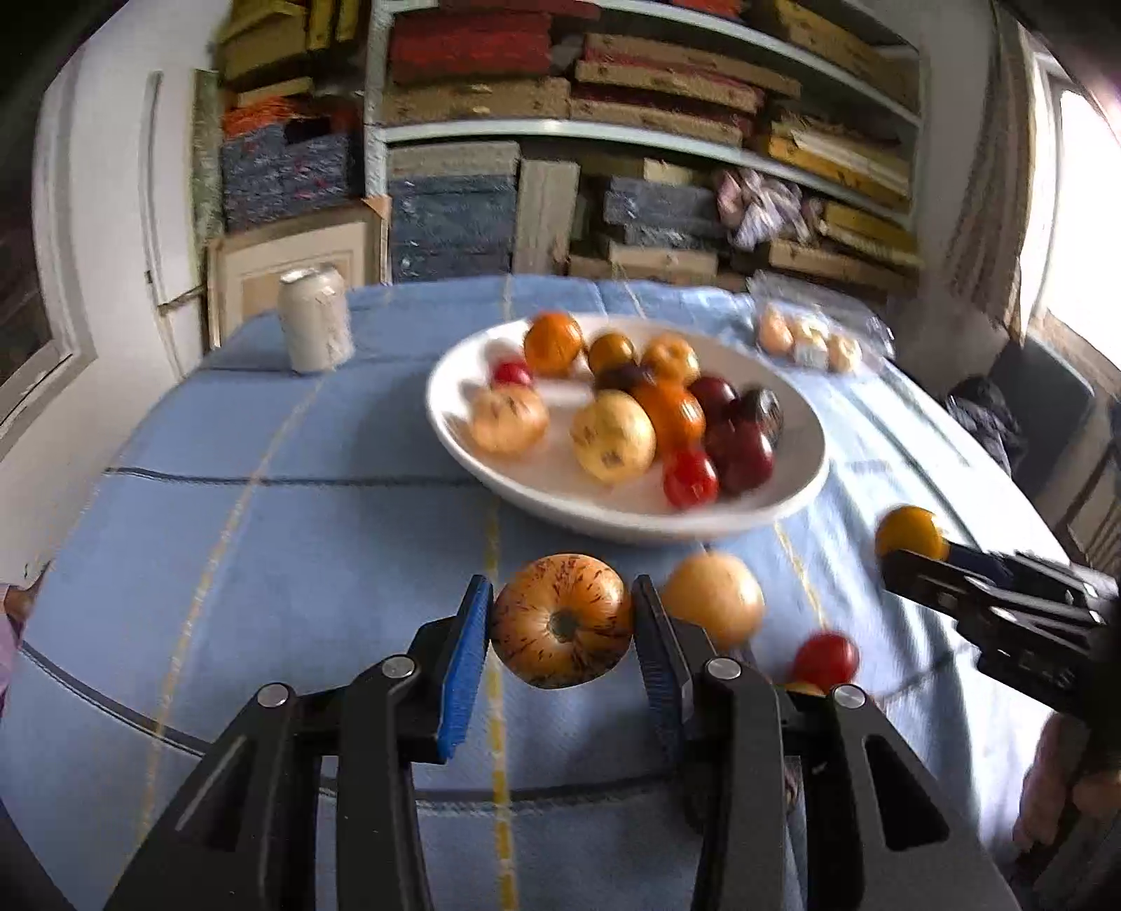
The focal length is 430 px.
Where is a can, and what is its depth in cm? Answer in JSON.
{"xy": [313, 311], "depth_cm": 29.7}
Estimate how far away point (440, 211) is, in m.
1.073
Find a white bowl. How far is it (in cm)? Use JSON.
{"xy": [539, 476], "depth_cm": 23.2}
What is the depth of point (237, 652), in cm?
14.2
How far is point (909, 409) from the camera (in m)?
0.372
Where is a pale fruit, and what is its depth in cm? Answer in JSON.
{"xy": [613, 432], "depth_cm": 20.5}
